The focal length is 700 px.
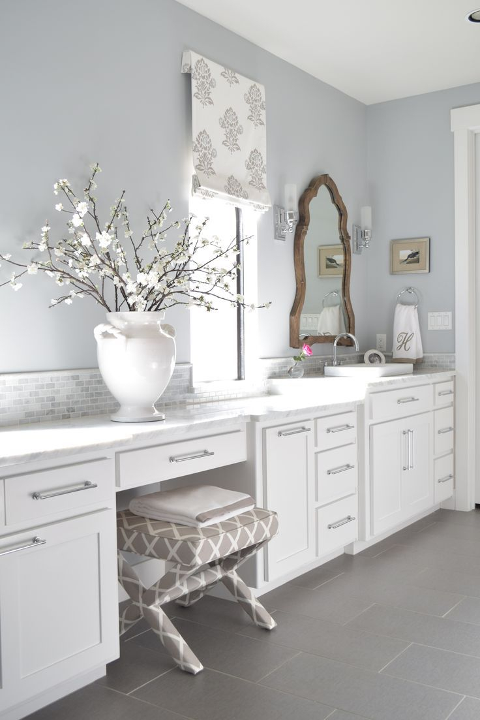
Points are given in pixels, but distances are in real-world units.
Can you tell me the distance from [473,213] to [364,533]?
85.6 inches

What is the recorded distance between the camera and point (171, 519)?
233cm

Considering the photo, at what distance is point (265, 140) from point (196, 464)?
75.4 inches

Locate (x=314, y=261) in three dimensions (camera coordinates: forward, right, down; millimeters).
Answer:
(4184, 444, -585)

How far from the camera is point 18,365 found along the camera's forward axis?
2504 mm

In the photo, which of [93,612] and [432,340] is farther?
[432,340]

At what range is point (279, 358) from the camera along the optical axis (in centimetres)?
387

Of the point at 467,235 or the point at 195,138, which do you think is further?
the point at 467,235

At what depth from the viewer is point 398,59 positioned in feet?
12.9

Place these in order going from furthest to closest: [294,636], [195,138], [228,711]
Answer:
[195,138] > [294,636] > [228,711]

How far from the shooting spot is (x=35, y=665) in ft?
6.26

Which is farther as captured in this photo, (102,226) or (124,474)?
(102,226)

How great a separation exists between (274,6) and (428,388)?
85.5 inches

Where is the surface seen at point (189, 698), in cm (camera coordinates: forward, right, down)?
(210, -15, 101)

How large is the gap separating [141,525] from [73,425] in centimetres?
43

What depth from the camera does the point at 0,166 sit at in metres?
2.42

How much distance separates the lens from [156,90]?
3.06 metres

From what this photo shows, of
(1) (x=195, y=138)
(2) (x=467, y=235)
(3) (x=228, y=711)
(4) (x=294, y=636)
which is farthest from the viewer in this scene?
(2) (x=467, y=235)

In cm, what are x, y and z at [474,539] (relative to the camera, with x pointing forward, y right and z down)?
(373, 124, 95)

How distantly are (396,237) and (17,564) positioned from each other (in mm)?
3538

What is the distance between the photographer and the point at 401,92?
14.8ft

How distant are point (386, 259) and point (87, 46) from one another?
2597 mm

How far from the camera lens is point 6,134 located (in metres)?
2.44
